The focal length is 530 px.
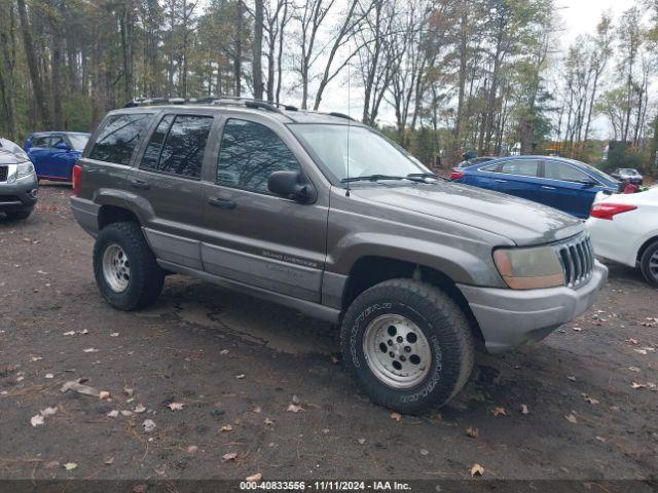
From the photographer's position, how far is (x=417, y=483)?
2.75m

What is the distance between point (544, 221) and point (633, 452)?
150cm

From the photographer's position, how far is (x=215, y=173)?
4289mm

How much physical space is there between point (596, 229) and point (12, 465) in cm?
715

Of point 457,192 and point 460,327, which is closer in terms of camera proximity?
point 460,327

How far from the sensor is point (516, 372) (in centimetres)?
417

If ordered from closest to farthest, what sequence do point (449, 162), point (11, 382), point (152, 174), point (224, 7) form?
point (11, 382) → point (152, 174) → point (224, 7) → point (449, 162)

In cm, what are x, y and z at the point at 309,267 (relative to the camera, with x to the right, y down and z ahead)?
(-14, 15, 375)

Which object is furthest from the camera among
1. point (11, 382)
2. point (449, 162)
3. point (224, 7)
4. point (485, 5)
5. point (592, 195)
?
point (449, 162)

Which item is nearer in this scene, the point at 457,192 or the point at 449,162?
the point at 457,192

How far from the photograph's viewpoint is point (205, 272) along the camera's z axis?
14.7ft

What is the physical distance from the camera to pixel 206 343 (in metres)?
4.48

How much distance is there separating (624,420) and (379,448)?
5.72ft

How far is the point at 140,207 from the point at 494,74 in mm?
31837

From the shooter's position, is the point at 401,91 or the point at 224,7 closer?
the point at 224,7

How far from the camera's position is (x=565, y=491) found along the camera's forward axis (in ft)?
8.98

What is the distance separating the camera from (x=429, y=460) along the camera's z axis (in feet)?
9.66

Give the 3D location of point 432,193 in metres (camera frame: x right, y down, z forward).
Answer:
(0.75, -0.39, 3.83)

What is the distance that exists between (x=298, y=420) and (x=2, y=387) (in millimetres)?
2079

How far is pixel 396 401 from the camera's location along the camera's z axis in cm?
338

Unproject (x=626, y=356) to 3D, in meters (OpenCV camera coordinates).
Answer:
(2.61, 0.97, 4.60)

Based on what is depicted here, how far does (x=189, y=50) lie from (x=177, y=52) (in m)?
3.08

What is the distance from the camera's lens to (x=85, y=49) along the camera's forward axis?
1624 inches
